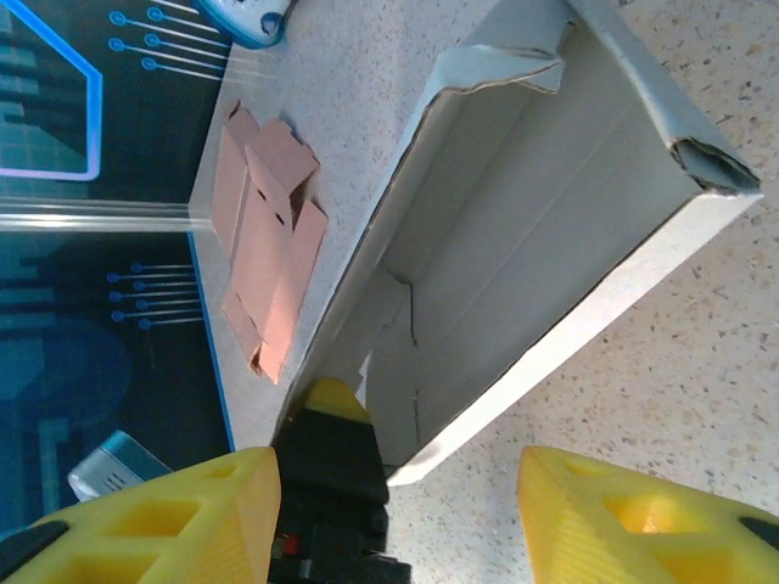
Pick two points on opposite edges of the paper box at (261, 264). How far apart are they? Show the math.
Real size ≈ 27.2 cm
Edges: (248, 359), (282, 121)
Size in pixels = sqrt((282 - 248)^2 + (359 - 121)^2) = 240 px
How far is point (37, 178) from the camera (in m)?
0.74
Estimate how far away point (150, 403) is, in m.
0.75
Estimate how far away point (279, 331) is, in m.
0.51
